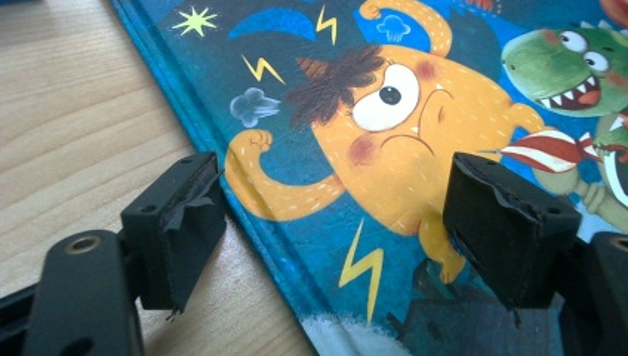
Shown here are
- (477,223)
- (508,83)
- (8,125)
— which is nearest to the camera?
(477,223)

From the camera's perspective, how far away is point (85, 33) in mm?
133

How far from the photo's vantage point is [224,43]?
14.3cm

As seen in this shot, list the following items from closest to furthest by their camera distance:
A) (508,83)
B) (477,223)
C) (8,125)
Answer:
(477,223) < (8,125) < (508,83)

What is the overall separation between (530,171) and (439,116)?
42mm

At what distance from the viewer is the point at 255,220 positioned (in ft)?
0.38

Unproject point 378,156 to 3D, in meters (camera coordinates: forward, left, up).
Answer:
(0.123, -0.025, 0.008)

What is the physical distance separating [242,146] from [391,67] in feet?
0.25

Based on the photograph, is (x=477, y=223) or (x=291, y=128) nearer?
(x=477, y=223)

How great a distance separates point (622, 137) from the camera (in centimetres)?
12.5

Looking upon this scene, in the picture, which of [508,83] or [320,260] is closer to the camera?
[320,260]

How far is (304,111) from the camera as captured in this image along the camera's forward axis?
0.427 feet

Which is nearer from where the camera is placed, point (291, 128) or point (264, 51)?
point (291, 128)

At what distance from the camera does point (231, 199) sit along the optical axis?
0.374ft

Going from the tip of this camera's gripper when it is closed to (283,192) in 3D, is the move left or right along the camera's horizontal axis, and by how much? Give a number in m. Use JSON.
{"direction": "left", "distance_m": 0.021}

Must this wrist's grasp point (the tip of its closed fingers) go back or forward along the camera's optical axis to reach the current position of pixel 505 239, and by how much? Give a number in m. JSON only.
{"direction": "back", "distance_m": 0.033}

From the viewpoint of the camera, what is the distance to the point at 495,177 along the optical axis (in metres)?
0.09

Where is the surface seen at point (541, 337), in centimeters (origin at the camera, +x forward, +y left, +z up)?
(9.9, -7.1, -5.0)

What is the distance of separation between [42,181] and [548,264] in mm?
148

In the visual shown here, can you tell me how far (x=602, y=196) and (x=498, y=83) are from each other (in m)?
0.06

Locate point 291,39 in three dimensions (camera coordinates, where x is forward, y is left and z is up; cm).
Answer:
(15.0, 1.1, 6.5)

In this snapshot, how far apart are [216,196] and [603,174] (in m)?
0.14

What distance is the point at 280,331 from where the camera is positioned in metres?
0.10

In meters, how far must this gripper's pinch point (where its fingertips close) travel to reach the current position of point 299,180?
0.02

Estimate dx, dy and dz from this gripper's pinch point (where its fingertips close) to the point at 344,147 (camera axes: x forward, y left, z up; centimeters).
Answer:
(1.1, -0.2, 1.4)

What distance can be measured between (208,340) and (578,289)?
0.319 ft

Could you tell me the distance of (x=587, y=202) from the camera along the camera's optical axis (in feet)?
0.39
